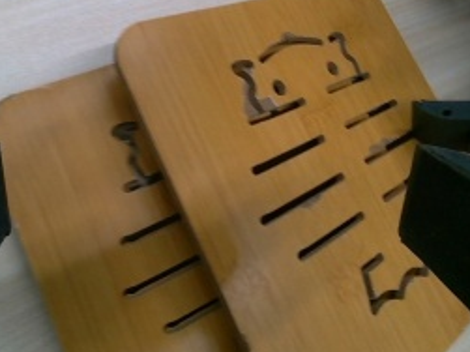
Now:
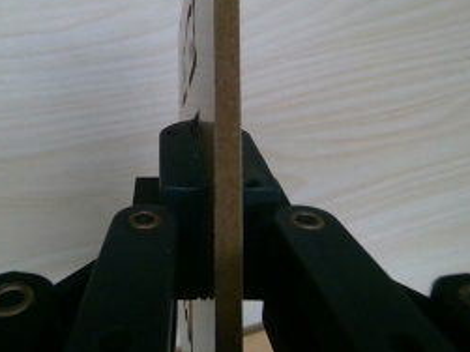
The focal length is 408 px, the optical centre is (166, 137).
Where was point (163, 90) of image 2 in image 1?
out of view
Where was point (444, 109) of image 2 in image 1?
out of view
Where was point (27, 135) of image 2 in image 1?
out of view
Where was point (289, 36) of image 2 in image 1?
out of view
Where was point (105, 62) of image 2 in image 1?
out of view
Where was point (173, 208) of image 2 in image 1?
on the gripper
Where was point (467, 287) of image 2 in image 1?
on the gripper
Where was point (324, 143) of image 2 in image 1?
out of view
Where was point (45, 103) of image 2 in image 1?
out of view
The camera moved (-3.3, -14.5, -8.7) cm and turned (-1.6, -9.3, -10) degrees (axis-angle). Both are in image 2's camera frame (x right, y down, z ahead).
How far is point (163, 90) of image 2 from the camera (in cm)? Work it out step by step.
Match in image 1: out of view, so can't triangulate
Depth by eye ≈ 26.4 cm
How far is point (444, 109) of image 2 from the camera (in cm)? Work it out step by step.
Match in image 1: out of view, so can't triangulate
Depth by eye ≈ 28.8 cm
